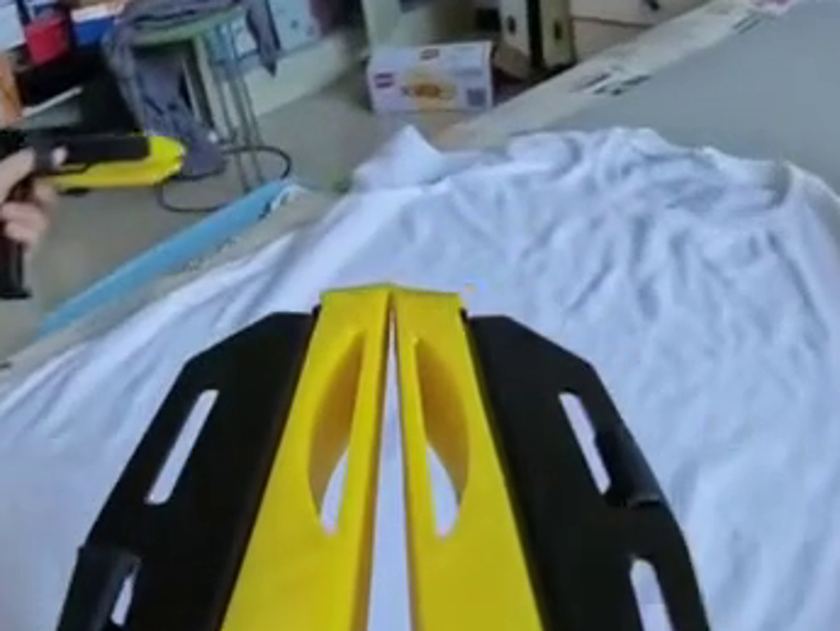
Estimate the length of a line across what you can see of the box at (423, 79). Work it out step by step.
True span ≈ 56.0 cm
Edges: (369, 83), (490, 75)
Apparent span = √((490 - 369)² + (83 - 75)²) = 121 px
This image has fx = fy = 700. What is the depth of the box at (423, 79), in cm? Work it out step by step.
Distance = focal length × true span / apparent span = 700 × 56.0 / 121 = 324.0 cm
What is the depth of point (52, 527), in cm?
54.4
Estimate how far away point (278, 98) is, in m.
3.427
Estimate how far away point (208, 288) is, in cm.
79.5
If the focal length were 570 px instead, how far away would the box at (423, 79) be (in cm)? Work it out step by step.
Distance = focal length × true span / apparent span = 570 × 56.0 / 121 = 263.8 cm
